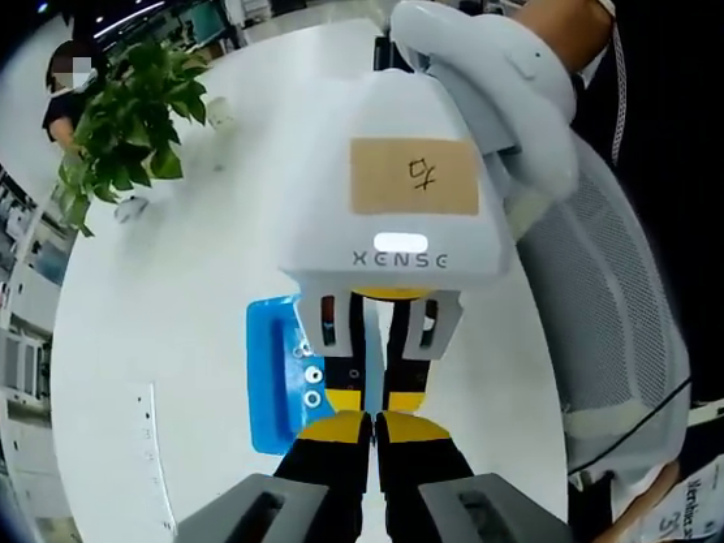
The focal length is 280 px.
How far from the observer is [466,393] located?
0.272 meters

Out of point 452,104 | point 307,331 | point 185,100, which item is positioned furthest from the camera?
point 185,100

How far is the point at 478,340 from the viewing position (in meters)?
0.297

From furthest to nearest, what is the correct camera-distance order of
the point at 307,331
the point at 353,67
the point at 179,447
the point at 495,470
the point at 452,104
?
1. the point at 353,67
2. the point at 179,447
3. the point at 495,470
4. the point at 307,331
5. the point at 452,104

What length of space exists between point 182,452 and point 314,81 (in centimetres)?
86.6

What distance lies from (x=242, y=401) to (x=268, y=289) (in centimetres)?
15.4

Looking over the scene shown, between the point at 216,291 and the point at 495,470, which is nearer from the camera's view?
the point at 495,470

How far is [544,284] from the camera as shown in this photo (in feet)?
1.203

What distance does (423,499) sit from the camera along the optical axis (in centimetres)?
4.6

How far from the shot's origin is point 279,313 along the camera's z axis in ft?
1.033

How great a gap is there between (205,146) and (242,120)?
0.378 ft

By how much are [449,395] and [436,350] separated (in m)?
0.177

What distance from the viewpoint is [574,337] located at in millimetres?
294

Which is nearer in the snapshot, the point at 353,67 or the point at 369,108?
the point at 369,108

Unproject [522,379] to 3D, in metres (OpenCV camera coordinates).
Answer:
(0.191, 0.126, 0.268)

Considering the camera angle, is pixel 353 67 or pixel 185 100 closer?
pixel 185 100

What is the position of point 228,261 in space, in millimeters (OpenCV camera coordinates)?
(-206, -18, 390)

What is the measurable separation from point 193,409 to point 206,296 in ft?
0.558

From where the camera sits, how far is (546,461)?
215 mm

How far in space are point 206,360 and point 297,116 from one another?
20.59 inches

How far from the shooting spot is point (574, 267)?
0.298 metres

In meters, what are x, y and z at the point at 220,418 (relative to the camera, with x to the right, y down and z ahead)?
(-0.188, 0.189, 0.289)

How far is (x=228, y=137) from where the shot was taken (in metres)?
0.552
